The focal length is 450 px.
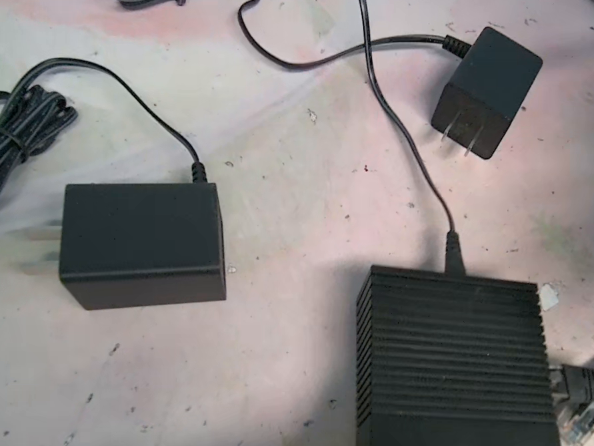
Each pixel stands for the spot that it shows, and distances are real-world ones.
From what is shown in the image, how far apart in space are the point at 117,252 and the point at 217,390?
5.5 centimetres

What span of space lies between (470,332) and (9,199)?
180mm

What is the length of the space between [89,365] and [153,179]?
0.076 metres

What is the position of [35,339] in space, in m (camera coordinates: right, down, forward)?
(-0.089, 0.039, 0.168)

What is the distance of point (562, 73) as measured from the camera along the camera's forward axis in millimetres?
263

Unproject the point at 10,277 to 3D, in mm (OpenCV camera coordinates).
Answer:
(-101, 20, 180)

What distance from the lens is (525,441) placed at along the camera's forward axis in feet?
0.419

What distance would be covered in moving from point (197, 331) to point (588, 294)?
173 millimetres

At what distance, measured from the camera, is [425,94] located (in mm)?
244

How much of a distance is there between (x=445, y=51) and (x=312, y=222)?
0.439 feet

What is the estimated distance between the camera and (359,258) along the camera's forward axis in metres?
0.191

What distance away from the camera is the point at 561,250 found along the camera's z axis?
199 mm

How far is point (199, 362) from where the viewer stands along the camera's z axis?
0.166 m

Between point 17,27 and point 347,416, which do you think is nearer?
point 347,416

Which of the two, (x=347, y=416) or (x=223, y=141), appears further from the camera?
(x=223, y=141)

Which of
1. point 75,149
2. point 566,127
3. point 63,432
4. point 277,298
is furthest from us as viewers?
point 566,127

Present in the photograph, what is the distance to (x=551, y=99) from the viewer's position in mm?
251

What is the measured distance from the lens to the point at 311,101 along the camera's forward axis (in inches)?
9.24

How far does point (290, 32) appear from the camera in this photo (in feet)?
0.846

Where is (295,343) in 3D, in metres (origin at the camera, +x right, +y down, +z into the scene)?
(0.000, 0.044, 0.170)

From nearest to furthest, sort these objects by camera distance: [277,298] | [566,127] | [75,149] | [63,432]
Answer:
[63,432] → [277,298] → [75,149] → [566,127]

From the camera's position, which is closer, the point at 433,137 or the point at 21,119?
the point at 21,119

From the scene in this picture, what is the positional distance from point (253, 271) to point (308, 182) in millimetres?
48
